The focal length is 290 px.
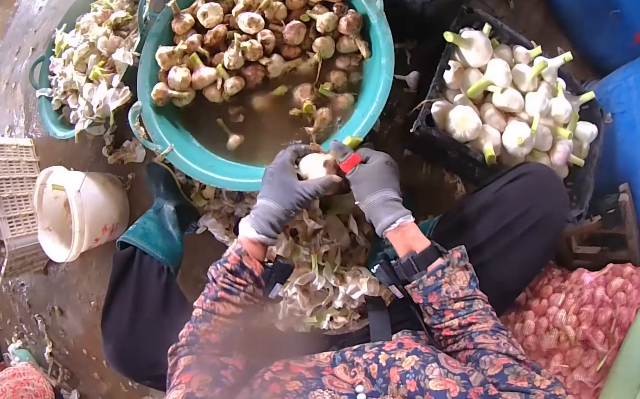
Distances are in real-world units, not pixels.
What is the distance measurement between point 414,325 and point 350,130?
37.8cm

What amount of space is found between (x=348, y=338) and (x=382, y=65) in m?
0.48

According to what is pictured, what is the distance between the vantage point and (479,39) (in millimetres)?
382

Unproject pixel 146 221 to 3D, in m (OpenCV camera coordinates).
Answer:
(-0.363, 0.048, 0.517)

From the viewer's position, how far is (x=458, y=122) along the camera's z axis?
432mm

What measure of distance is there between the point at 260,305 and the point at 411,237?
1.542 ft

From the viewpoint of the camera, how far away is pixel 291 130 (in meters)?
0.56

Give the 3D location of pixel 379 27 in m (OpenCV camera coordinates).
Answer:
(0.118, -0.332, 0.470)

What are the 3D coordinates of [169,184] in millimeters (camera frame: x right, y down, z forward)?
(-381, -36, 651)

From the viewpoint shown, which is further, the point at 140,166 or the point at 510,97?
the point at 140,166

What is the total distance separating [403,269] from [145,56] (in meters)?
0.66

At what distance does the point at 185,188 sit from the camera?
26.77 inches

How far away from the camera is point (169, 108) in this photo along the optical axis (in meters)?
0.54

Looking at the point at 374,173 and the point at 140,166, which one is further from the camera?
the point at 140,166

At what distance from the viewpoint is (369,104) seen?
0.51 meters

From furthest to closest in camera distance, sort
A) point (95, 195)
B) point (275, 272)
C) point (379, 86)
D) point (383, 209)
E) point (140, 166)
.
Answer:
point (140, 166) > point (95, 195) > point (379, 86) > point (275, 272) > point (383, 209)

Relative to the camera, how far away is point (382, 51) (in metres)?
0.48

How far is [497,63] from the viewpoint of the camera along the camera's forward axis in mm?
390

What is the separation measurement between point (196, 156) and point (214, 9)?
33.3 cm

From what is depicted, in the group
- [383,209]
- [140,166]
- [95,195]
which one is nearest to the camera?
[383,209]

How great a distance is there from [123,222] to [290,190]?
2.052 ft

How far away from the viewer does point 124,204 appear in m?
0.68

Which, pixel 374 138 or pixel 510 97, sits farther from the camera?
pixel 374 138
